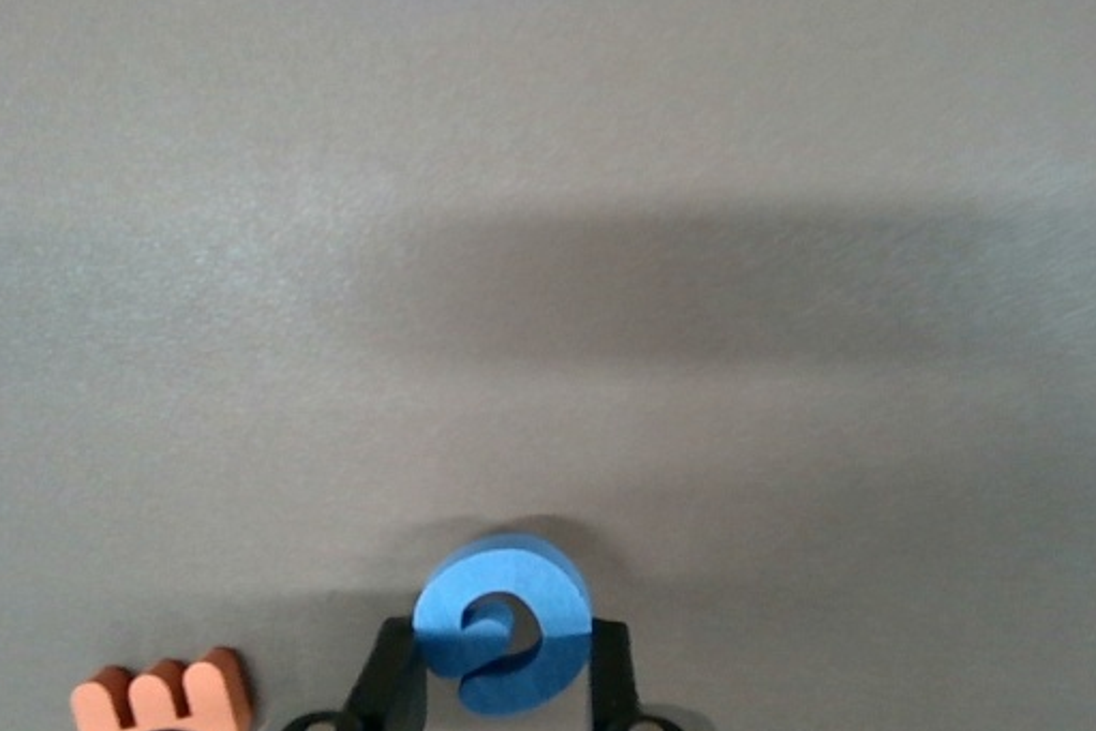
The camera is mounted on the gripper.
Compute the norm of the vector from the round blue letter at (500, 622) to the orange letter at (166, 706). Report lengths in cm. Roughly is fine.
7 cm.
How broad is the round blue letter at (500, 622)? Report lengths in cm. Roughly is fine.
3 cm.
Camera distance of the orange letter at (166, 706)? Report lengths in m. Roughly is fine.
0.16 m.
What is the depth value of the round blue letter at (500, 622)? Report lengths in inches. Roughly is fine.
6 in.
